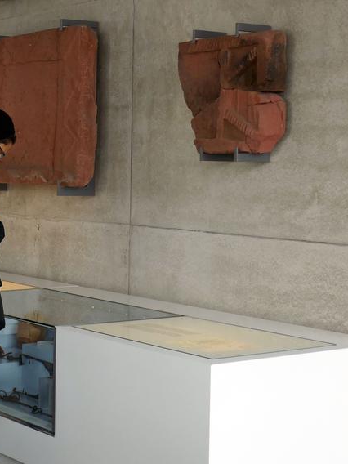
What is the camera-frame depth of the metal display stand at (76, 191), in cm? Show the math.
Opposite edges: (57, 189), (95, 187)
Real span parallel to the image plane ≈ 21.9 cm
Apparent span = √((95 − 57)² + (189 − 187)²) = 38 px
Focal length ≈ 930 px
Depth = focal length × real span / apparent span = 930 × 21.9 / 38 = 536.0 cm
